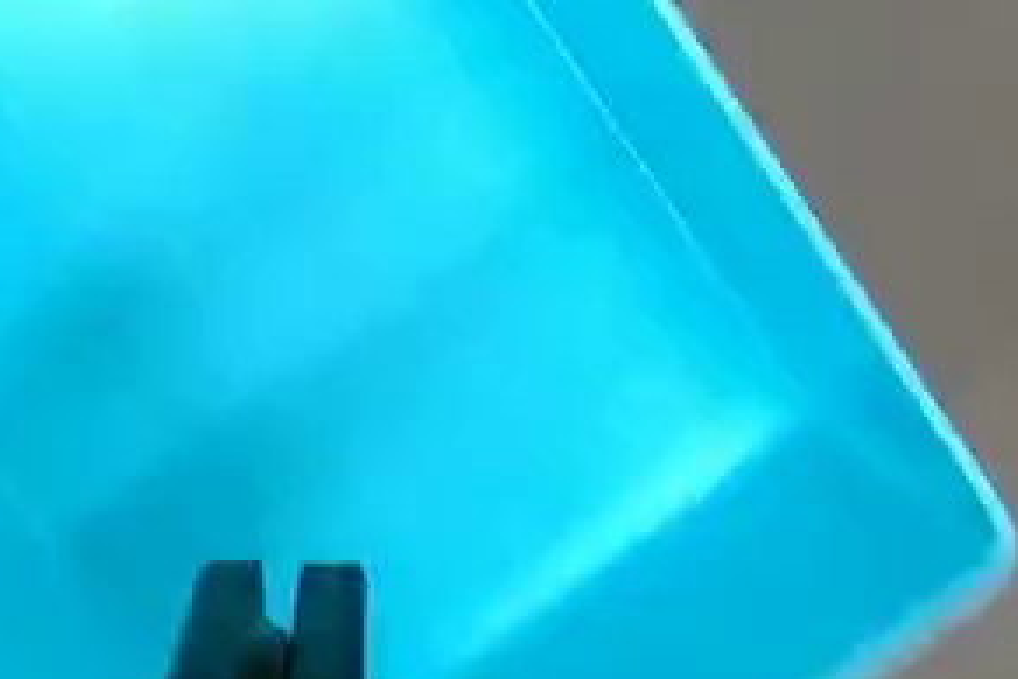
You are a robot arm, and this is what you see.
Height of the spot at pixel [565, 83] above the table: 0.0 in.
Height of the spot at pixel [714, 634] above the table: 2.0 in.
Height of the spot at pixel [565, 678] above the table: 1.2 in.
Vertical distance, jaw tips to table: 10.1 in.
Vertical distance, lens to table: 15.8 in.
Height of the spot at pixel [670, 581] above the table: 0.8 in.
